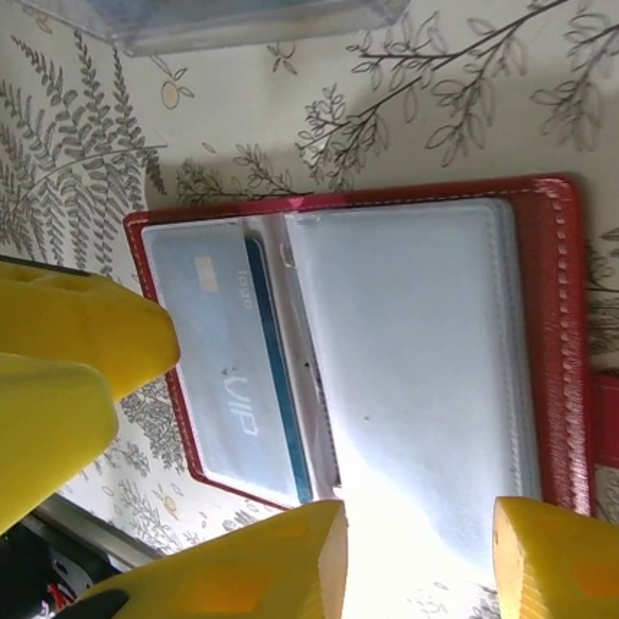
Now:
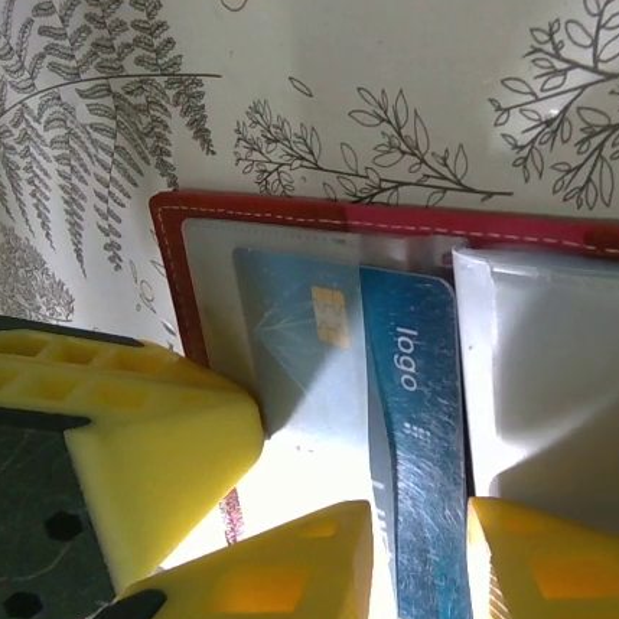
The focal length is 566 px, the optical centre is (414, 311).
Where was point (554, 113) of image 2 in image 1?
[322, 147]
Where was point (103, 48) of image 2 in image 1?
[99, 136]
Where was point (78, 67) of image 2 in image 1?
[83, 150]
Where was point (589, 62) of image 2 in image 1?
[331, 120]
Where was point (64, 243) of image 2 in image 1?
hidden
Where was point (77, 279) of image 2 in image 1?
hidden
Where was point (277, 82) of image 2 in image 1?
[196, 147]
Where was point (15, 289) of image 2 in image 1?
hidden
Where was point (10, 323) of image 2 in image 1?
moved
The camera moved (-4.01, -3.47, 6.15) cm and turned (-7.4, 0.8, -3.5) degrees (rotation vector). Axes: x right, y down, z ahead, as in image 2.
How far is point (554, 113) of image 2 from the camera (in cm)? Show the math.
Same point in image 1: (322, 147)
Lens distortion: small
With the camera's turn undone = (322, 147) rotated by (7.4, -0.8, 3.5) degrees = (322, 58)
Shift in x = 322 - 554 = -232 px
Pixels from centre = 322 - 414 = -92 px
Depth = (focal length * move right - pixels from centre * move ahead) / shift = (566 * (-4.01) - (-92) * 6.15) / (-232) = (-2269.66 - (-565.8)) / (-232) = -1703.86 / (-232) = 7.3 cm
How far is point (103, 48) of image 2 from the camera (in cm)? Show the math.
Same point in image 1: (99, 136)
Lens distortion: small
With the camera's turn undone = (99, 136) rotated by (7.4, -0.8, 3.5) degrees = (86, 29)
Shift in y = 29 - 48 = -19 px
Pixels from centre = 29 - 311 = -282 px
Depth = (focal length * move down - pixels from centre * move ahead) / shift = (566 * (-3.47) - (-282) * 6.15) / (-19) = (-1964.02 - (-1734.3)) / (-19) = -229.72 / (-19) = 12.1 cm
